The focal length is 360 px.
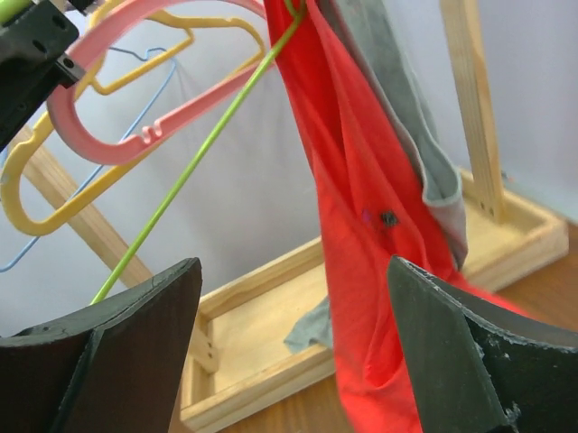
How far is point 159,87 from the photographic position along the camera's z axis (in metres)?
0.540

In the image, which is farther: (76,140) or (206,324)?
(206,324)

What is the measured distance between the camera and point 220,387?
52.9cm

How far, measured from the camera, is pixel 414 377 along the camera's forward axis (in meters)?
0.116

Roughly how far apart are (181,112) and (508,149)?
593 mm

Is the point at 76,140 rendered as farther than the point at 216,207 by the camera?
No

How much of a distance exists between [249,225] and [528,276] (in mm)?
460

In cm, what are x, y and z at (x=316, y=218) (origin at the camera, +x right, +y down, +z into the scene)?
(4.0, -0.7, 70.9)

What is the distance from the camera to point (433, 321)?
0.098m

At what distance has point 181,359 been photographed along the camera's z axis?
124 millimetres

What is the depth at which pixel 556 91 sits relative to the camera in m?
0.496

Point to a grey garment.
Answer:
(411, 117)

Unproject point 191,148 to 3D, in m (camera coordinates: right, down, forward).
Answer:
(-0.177, -0.124, 0.597)

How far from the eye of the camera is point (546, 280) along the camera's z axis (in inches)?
18.08

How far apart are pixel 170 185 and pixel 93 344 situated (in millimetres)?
583

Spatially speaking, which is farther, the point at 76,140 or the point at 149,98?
the point at 149,98

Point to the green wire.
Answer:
[194, 167]

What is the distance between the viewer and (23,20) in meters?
0.184

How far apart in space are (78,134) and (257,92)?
0.381 meters
